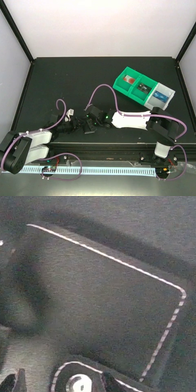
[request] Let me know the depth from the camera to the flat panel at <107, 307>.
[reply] approximately 5.0 in
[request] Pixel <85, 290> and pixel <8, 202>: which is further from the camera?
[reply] pixel <8, 202>
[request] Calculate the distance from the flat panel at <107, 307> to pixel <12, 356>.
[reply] approximately 1.8 in
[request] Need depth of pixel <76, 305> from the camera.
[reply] approximately 4.9 in
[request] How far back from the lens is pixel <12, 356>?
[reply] approximately 4.9 in
